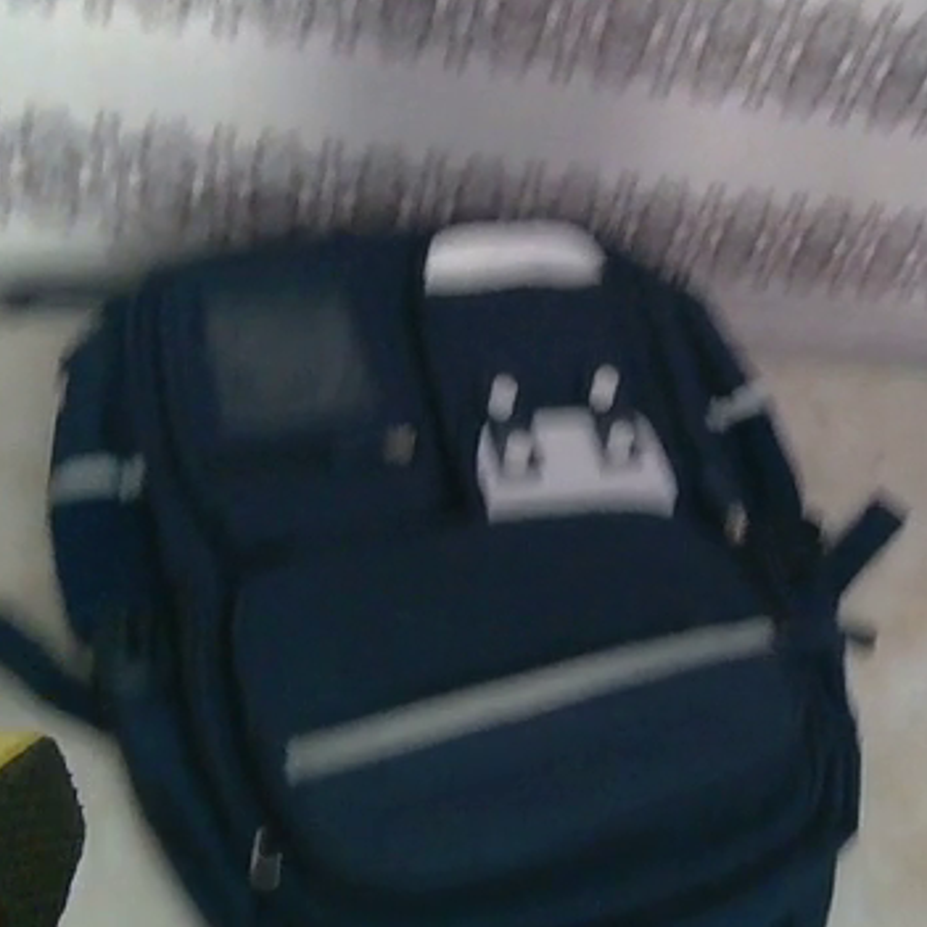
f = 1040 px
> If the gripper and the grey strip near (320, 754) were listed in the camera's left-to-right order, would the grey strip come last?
No
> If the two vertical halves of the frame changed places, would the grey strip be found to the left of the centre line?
No
